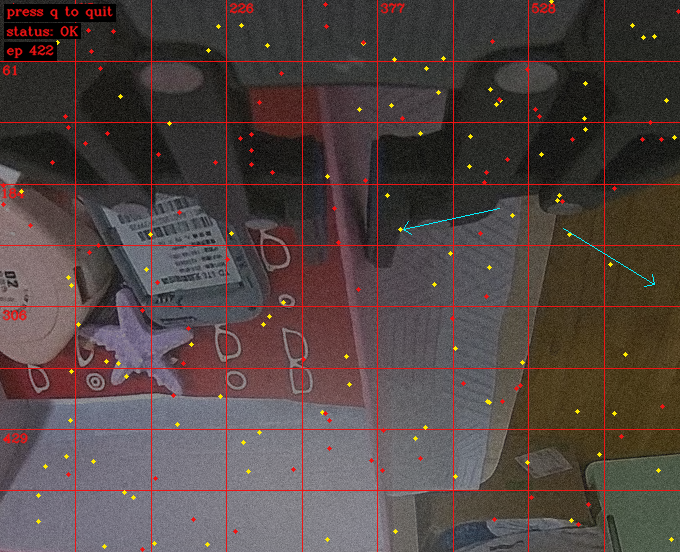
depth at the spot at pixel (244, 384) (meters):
0.267
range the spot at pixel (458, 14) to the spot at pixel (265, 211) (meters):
0.055
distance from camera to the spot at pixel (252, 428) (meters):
0.273
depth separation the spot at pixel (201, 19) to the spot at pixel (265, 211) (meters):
0.046
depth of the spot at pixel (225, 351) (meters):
0.261
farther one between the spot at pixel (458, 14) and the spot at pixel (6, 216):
spot at pixel (6, 216)
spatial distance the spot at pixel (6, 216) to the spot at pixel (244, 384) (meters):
0.128
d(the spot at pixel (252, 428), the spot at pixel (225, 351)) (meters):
0.040
